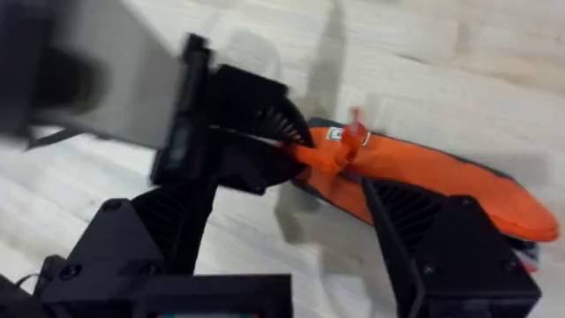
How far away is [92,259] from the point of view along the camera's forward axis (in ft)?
0.37

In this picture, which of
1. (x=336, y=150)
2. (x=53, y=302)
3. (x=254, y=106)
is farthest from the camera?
(x=336, y=150)

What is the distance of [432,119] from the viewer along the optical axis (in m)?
0.32

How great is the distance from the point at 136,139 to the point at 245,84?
0.09 meters

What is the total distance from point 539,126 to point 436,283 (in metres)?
0.28

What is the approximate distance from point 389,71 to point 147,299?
12.17 inches

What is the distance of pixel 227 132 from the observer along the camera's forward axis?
22.5 centimetres

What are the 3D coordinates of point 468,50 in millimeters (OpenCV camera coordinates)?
(177, -101, 314)

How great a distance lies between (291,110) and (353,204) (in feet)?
0.34

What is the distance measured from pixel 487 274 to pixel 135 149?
41.2cm

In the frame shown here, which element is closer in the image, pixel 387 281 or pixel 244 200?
pixel 387 281

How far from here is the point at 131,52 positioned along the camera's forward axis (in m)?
0.14

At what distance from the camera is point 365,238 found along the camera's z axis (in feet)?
1.10

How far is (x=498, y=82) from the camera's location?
0.31 m

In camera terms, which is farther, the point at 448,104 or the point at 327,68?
the point at 327,68

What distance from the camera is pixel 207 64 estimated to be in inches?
8.19

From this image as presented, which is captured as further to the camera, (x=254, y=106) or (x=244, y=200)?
(x=244, y=200)

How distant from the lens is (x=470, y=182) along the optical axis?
0.26m

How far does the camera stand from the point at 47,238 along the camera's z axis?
45.2cm

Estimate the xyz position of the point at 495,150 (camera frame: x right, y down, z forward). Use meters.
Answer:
(0.198, -0.004, 0.305)

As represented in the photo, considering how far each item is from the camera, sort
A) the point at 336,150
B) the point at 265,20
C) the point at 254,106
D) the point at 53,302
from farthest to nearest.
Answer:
the point at 265,20, the point at 336,150, the point at 254,106, the point at 53,302

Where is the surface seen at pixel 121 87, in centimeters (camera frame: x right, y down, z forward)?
(-7.2, -2.9, 14.2)

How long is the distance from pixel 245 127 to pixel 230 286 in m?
0.15
